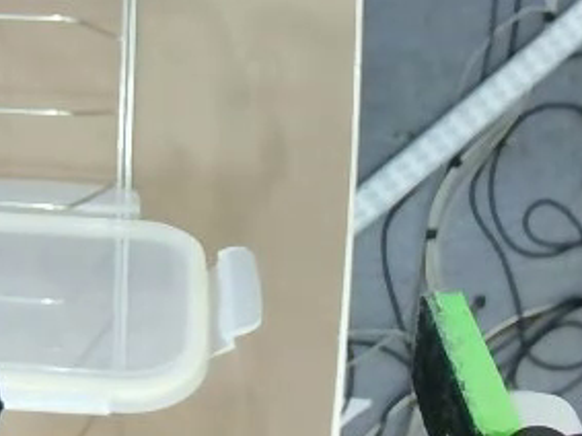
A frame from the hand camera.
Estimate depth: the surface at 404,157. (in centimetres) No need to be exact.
I'd say 131 centimetres.

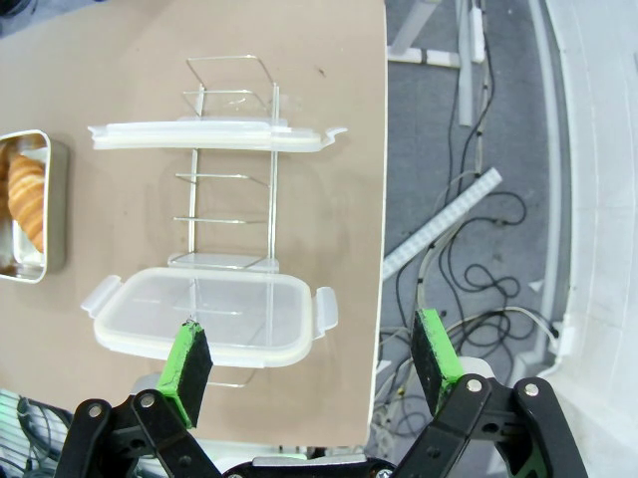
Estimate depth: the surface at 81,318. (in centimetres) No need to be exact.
I'd say 40 centimetres.

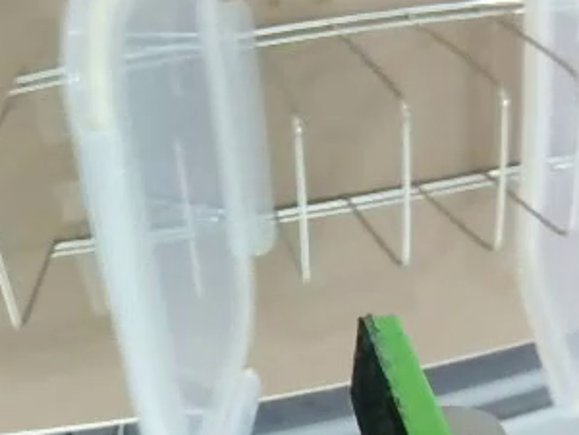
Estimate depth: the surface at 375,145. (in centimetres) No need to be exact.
I'd say 35 centimetres.

